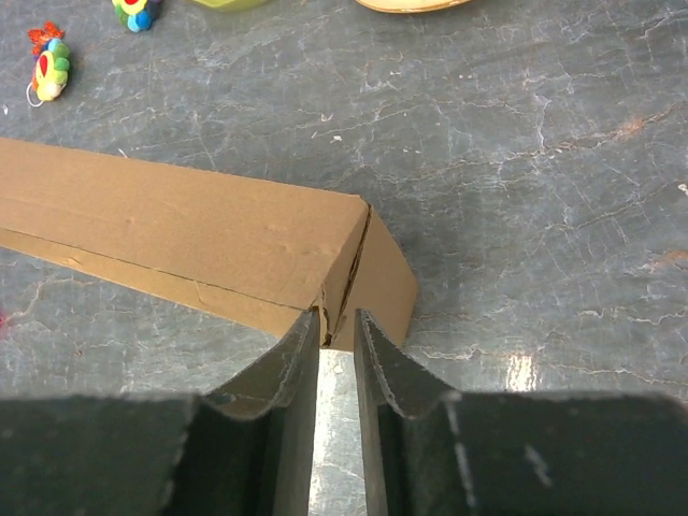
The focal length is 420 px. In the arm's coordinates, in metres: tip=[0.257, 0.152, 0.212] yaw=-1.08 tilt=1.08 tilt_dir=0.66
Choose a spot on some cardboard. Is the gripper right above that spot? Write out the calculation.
Cardboard: at (242, 249)
Going straight down, the gripper lands at: (416, 328)
Offset right in the image ~ -0.043 m
Offset up in the image ~ 0.028 m
Image right, in the arm's axes = (cos(yaw), sin(yaw)) = (cos(-1.08), sin(-1.08)) = (0.471, -0.882)
Image up, in the arm's axes = (-sin(yaw), cos(yaw)) = (0.882, 0.471)
Move = offset right * image right + offset up * image up = -0.043 * (0.471, -0.882) + 0.028 * (0.882, 0.471) = (0.004, 0.051) m
New position = tip + move = (0.257, 0.152) + (0.004, 0.051) = (0.261, 0.203) m
Distance to move = sqrt(0.004**2 + 0.051**2) = 0.051 m
Lined up (within 0.02 m)? 0.051 >= 0.02, so no
